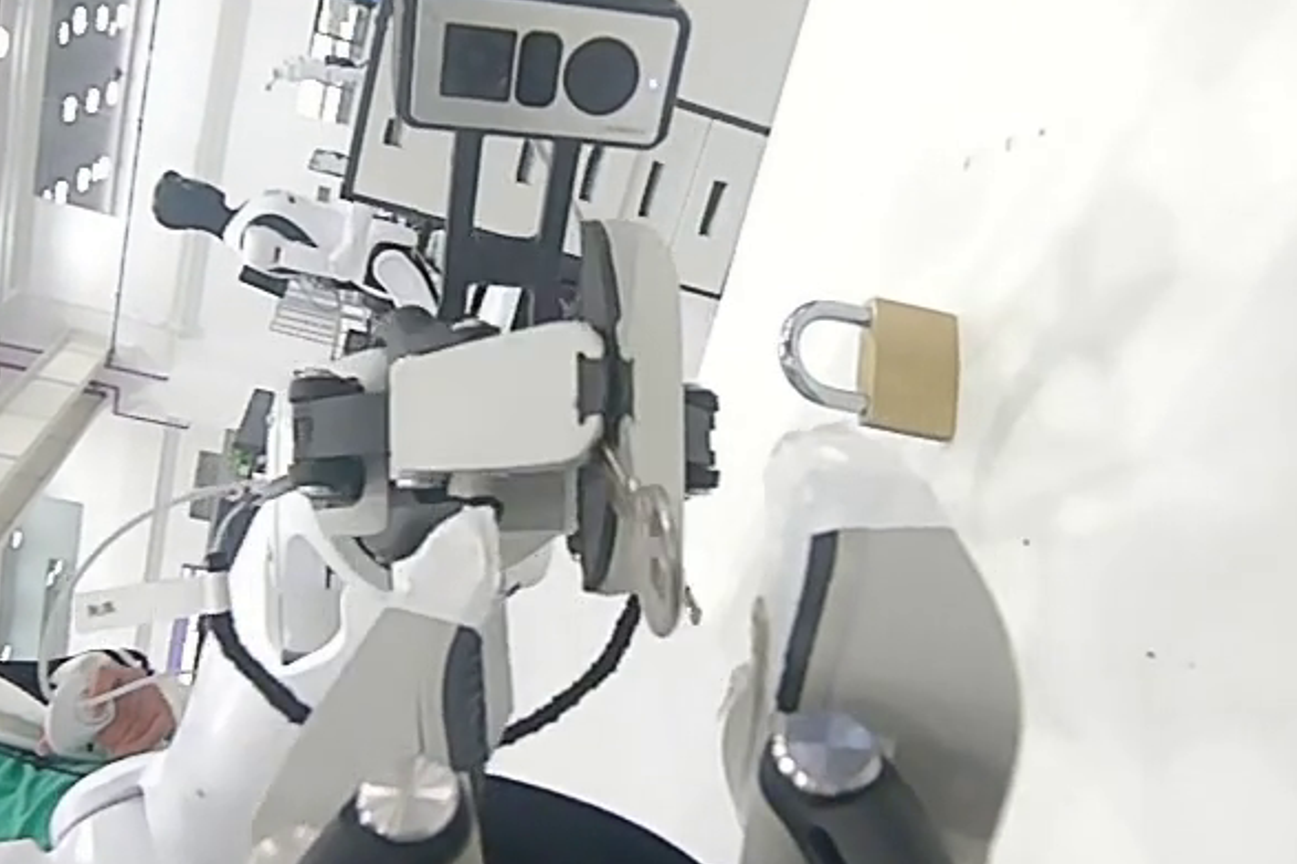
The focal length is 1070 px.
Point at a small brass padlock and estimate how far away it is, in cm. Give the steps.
Location: (902, 390)
Endpoints: (861, 421), (886, 298)
Size in pixels = √((886 - 861)² + (421 - 298)²) = 126 px
Actual size ≈ 4.1 cm
Depth = focal length · actual size / size in pixels = 1070 · 4.1 / 126 = 34.8 cm
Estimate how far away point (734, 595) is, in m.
0.504
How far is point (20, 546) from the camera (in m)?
5.701
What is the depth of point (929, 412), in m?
0.340
